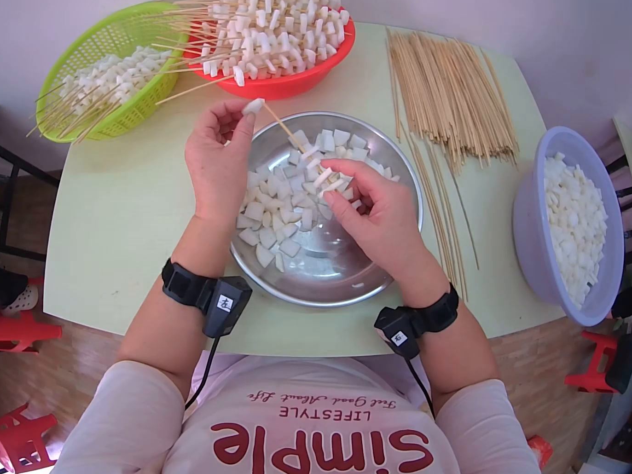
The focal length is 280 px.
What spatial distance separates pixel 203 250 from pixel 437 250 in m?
0.298

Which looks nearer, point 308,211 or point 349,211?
point 349,211

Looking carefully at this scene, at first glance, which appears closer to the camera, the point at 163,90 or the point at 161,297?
the point at 161,297

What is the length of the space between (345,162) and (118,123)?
12.93 inches

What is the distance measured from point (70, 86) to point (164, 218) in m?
0.338

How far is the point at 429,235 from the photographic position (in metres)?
0.369

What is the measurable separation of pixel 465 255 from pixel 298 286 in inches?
9.48

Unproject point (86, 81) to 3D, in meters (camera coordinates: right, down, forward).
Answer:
(-0.339, -0.235, 0.270)

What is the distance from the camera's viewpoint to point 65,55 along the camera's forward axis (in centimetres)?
28.0

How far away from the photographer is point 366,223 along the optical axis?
0.865 feet

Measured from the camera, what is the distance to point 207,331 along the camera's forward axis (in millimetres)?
272

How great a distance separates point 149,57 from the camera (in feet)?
1.070

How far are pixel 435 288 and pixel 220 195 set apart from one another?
0.234 m

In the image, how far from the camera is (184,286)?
0.845ft

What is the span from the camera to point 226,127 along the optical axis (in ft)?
0.967

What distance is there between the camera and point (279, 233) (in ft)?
1.147

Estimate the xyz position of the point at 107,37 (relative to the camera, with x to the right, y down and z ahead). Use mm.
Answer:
(-401, -400, 336)

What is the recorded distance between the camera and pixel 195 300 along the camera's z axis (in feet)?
0.886

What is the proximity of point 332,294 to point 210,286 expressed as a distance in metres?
0.138

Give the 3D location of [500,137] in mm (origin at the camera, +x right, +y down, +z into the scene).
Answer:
(319, -157, 380)
